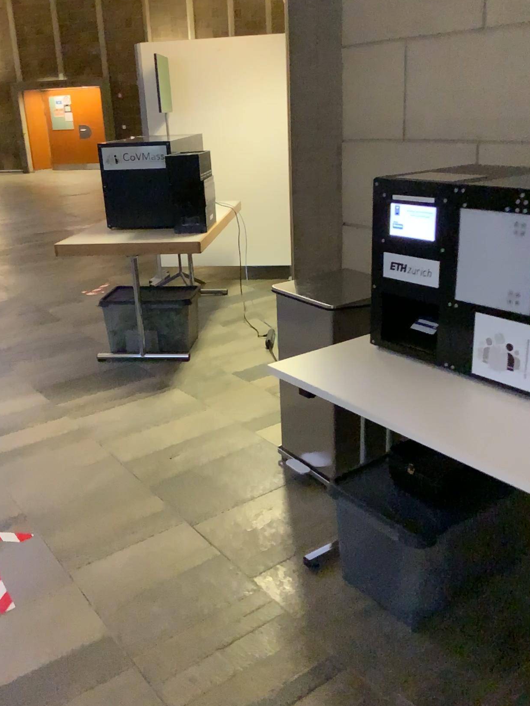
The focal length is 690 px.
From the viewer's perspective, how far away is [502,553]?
2.22m

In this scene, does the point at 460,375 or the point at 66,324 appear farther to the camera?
the point at 66,324

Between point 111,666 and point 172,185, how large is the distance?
9.29ft

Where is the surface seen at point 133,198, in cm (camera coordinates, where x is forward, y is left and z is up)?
(415, 80, 94)

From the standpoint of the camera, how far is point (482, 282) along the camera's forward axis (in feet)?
5.77

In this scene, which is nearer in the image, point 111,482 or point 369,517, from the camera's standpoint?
point 369,517

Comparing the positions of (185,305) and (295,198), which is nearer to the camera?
(295,198)

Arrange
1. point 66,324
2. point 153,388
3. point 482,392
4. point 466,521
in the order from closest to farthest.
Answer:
point 482,392, point 466,521, point 153,388, point 66,324

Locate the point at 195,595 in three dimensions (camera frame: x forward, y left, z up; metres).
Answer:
(2.15, 0.22, -0.75)

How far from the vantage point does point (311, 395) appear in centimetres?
198

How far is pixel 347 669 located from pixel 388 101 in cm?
221

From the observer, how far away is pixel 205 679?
1.84 meters

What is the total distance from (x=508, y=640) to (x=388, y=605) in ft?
1.09

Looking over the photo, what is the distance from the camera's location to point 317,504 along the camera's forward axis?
103 inches

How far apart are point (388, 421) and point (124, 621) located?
103 cm

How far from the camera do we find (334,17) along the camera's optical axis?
3.02 meters

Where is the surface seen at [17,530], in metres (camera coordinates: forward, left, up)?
(2.49, 0.90, -0.64)

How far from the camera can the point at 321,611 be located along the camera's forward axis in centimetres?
206

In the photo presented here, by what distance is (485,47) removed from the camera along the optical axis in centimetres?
248

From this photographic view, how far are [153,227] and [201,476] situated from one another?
176 centimetres

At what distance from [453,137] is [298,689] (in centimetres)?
205

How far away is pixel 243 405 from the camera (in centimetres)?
349

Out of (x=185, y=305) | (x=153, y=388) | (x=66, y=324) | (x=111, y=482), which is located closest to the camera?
(x=111, y=482)
